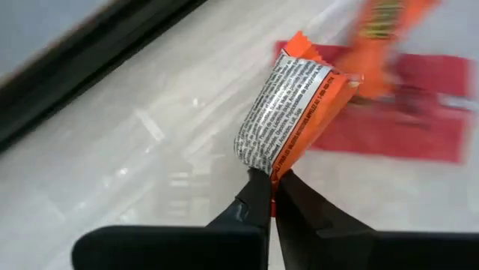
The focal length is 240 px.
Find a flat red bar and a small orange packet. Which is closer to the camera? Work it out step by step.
Flat red bar: at (408, 116), depth: about 13.0 cm
Small orange packet: at (288, 112), depth: about 9.4 cm
Comparison: 9.4 < 13.0
Answer: small orange packet
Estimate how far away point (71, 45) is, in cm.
12.2
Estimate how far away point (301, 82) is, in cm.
9.3
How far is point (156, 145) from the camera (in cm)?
13.5
